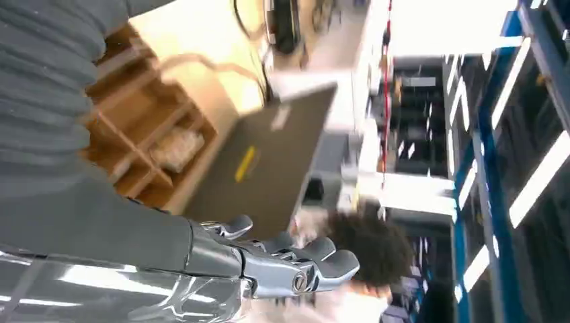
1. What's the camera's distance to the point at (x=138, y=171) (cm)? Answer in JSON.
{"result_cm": 30.9}
